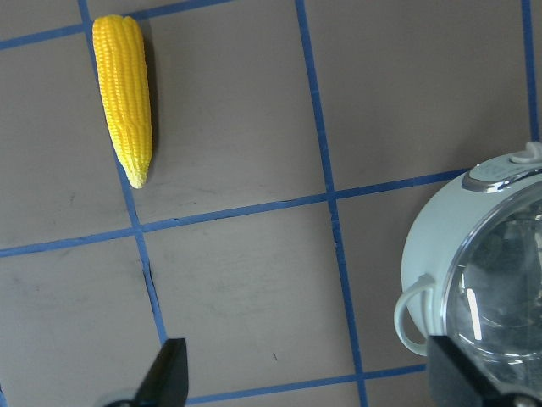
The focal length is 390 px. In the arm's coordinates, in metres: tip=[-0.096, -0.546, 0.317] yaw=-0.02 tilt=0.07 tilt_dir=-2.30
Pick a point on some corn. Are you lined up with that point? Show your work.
Corn: at (117, 38)
Spot straight below the gripper: (295, 211)
Error right in the picture ≈ -0.182 m
Error up in the picture ≈ 0.189 m
Picture right, in the arm's axes = (cos(yaw), sin(yaw)) = (cos(-0.02), sin(-0.02)) = (1.000, -0.020)
Picture up, in the arm's axes = (-sin(yaw), cos(yaw)) = (0.020, 1.000)
Move = error right · picture right + error up · picture up = -0.182 · (1.000, -0.020) + 0.189 · (0.020, 1.000) = (-0.178, 0.193) m
New position = tip + move = (-0.096, -0.546) + (-0.178, 0.193) = (-0.274, -0.353) m
Length of the move = √((-0.178)² + 0.193²) = 0.263 m
Lined up (within 0.02 m)? 0.263 ≥ 0.02, so no
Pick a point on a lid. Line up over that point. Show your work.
Lid: at (494, 296)
Spot straight below the gripper: (295, 211)
Error right in the picture ≈ 0.220 m
Error up in the picture ≈ -0.090 m
Picture right, in the arm's axes = (cos(yaw), sin(yaw)) = (cos(-0.02), sin(-0.02)) = (1.000, -0.020)
Picture up, in the arm's axes = (-sin(yaw), cos(yaw)) = (0.020, 1.000)
Move = error right · picture right + error up · picture up = 0.220 · (1.000, -0.020) + (-0.090) · (0.020, 1.000) = (0.218, -0.094) m
New position = tip + move = (-0.096, -0.546) + (0.218, -0.094) = (0.122, -0.640) m
Length of the move = √(0.218² + (-0.094)²) = 0.237 m
Already lined up (within 0.02 m)? 0.237 ≥ 0.02, so no
